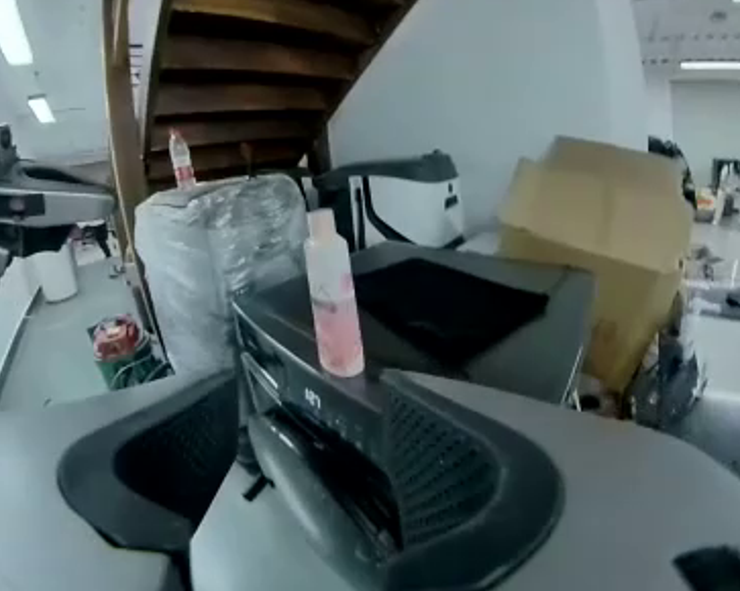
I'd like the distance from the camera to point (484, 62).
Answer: 1.19 m
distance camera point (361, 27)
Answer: 1.25 m
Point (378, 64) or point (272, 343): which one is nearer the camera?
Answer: point (272, 343)
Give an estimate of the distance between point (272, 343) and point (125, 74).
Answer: 1.62 m
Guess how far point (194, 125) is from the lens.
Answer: 1.34 m
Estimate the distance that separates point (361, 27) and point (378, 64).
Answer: 0.25 m
